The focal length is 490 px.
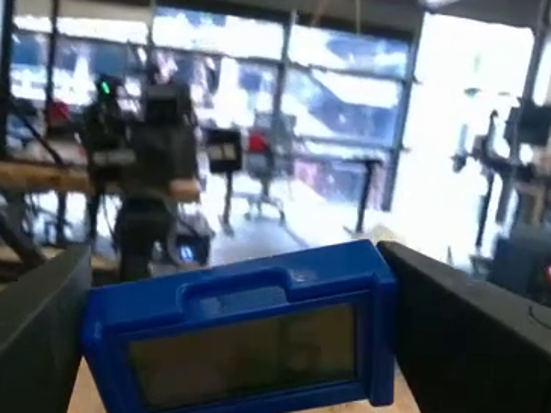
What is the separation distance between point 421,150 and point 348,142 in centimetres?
66.1

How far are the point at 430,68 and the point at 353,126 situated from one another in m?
0.834

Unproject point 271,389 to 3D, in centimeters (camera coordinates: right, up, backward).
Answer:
(-0.1, -3.6, -10.0)

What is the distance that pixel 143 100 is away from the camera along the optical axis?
0.590m

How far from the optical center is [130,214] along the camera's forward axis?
702 millimetres

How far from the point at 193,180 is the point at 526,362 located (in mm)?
530

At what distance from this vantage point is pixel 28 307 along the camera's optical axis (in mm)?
71

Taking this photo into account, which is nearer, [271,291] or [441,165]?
[271,291]

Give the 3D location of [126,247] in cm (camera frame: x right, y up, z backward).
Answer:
(-22.7, -6.2, -73.0)

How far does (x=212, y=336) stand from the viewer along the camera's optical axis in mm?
93

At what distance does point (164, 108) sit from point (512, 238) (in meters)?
3.297

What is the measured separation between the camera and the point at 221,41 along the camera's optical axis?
433.1cm

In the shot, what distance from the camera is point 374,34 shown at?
457.9cm

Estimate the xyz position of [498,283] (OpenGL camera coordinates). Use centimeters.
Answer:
(143.0, -49.8, -349.1)

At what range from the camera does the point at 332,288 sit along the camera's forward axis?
9.5 cm

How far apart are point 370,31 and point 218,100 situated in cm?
150.1

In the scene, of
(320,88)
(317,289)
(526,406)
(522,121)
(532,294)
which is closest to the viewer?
(526,406)

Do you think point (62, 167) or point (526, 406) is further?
point (62, 167)

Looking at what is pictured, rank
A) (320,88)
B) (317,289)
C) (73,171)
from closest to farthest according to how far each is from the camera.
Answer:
(317,289) → (73,171) → (320,88)

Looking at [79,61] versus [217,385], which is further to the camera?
[79,61]

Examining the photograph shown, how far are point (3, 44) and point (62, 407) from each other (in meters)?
3.673

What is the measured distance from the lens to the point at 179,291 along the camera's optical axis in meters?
0.094

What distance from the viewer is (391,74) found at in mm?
4681
